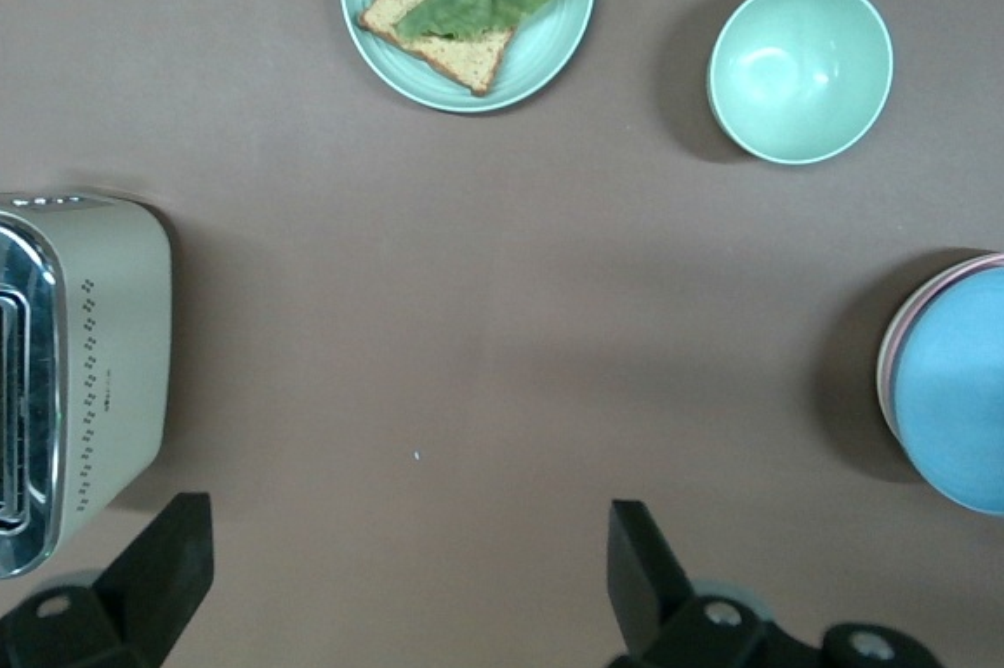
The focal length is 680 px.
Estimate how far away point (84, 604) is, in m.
0.106
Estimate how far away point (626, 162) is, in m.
0.560
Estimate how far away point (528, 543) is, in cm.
61.6
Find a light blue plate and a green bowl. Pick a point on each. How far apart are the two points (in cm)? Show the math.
Light blue plate: at (549, 35), depth ≈ 53.8 cm
Green bowl: at (801, 58), depth ≈ 53.0 cm
Offset across the image ≈ 20.0 cm
Depth offset = 53.8 - 53.0 = 0.8 cm
Total distance = √(offset across the image² + depth offset²) = √(20.0² + 0.8²) = 20.0 cm
